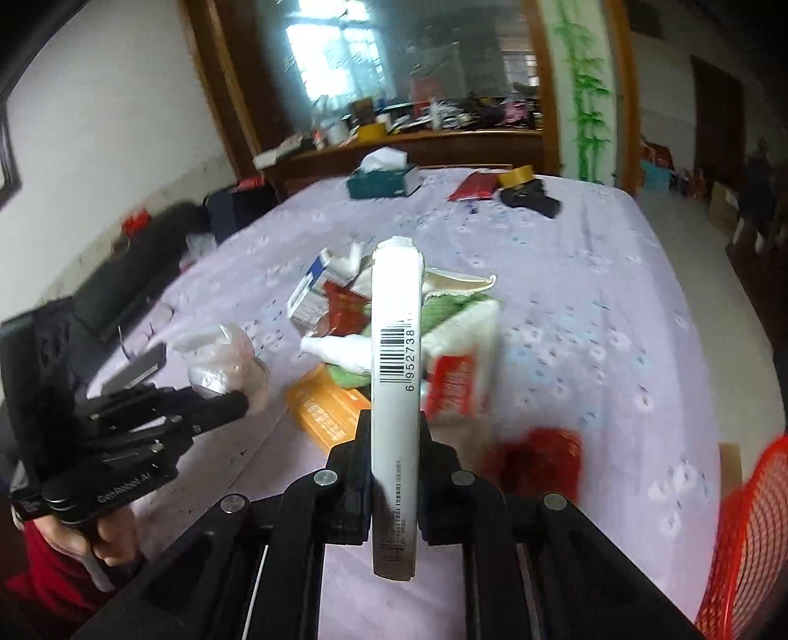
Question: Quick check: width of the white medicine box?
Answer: roughly 13 mm

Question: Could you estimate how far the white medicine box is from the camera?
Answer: roughly 77 mm

